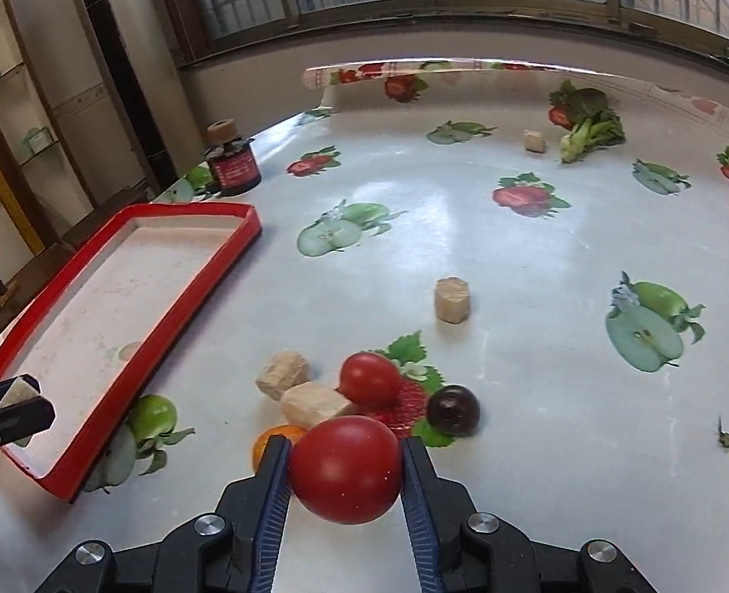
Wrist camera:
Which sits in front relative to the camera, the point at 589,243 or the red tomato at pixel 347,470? the red tomato at pixel 347,470
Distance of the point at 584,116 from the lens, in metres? ~0.464 m
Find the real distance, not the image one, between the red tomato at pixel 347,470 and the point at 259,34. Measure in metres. ~2.084 m
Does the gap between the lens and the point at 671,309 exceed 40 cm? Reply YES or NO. NO
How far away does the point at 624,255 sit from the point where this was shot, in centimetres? ~28.4 cm
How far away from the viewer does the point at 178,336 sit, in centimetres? ~29.5 cm
